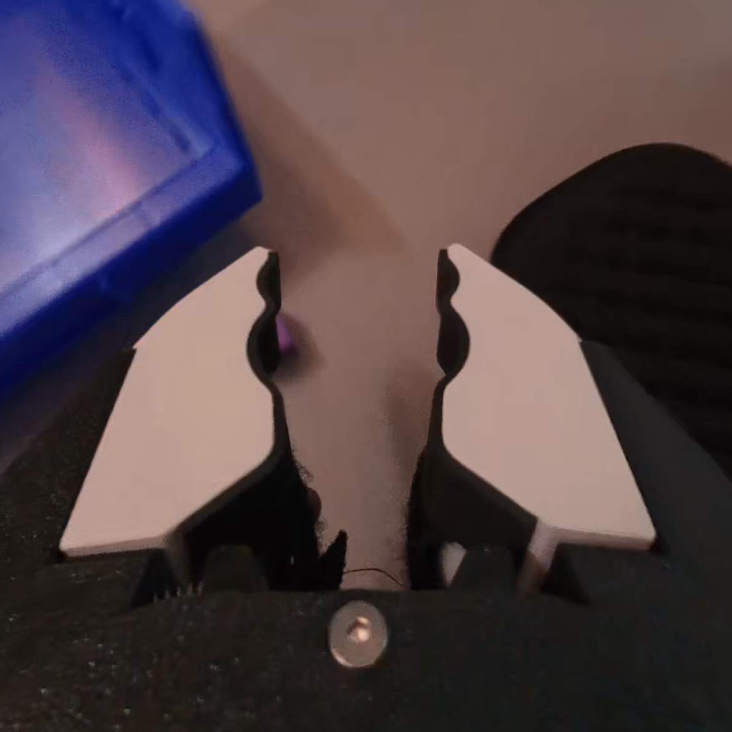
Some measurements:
sensor-to-point at (4,265) distance = 20.6 cm
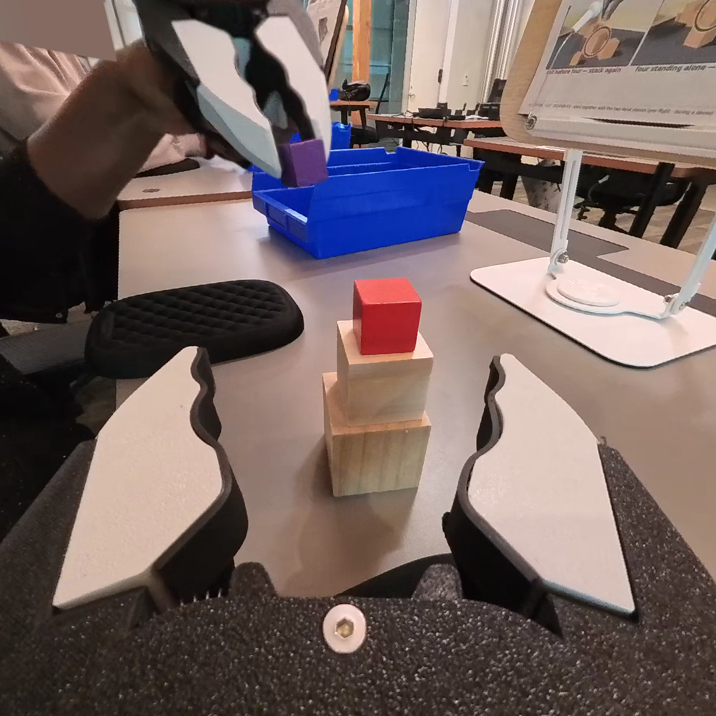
sensor-to-point at (331,574) distance = 17.0 cm
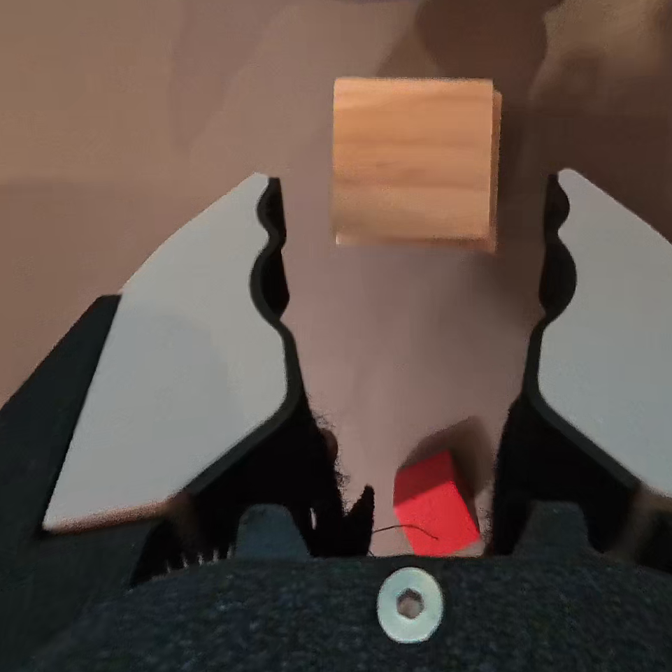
sensor-to-point at (213,86) distance = 21.5 cm
